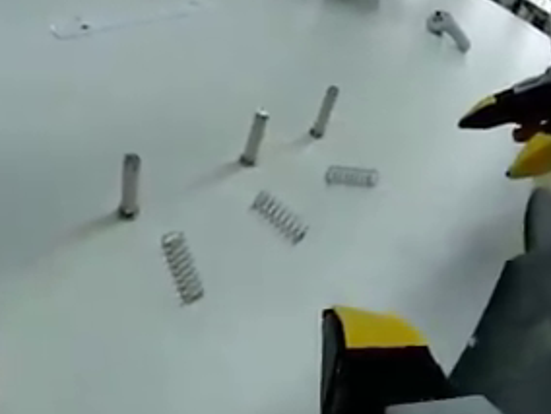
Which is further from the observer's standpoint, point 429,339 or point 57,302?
point 429,339

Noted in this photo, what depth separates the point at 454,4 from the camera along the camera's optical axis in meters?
1.214

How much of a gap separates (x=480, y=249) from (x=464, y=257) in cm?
3.0

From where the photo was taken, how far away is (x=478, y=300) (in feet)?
1.139

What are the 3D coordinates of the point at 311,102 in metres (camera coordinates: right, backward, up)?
(0.047, -0.494, 0.126)

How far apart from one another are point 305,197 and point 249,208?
0.191 feet

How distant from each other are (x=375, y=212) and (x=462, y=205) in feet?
0.421

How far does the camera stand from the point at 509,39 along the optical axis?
1107 mm

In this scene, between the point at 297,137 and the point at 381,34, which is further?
the point at 381,34

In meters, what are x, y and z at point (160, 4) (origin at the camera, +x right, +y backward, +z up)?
(-0.181, -0.596, 0.332)

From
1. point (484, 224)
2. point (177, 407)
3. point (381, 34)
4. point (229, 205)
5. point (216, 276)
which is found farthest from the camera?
point (381, 34)

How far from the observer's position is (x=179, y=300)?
27.2cm

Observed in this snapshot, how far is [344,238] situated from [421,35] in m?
0.663

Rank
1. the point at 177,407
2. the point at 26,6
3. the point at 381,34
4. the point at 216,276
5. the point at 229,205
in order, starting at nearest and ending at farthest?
the point at 177,407, the point at 216,276, the point at 229,205, the point at 26,6, the point at 381,34

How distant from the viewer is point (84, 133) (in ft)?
1.145

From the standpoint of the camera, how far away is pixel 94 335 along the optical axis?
9.24 inches

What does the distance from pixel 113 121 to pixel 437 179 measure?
1.190 feet

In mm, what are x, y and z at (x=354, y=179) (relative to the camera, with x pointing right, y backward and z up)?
(79, -407, 25)

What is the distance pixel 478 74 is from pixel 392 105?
355 mm

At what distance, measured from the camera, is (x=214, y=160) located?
37.6 centimetres

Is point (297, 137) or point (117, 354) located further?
point (297, 137)

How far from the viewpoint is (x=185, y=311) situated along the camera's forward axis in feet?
0.877

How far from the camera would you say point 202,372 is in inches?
9.59
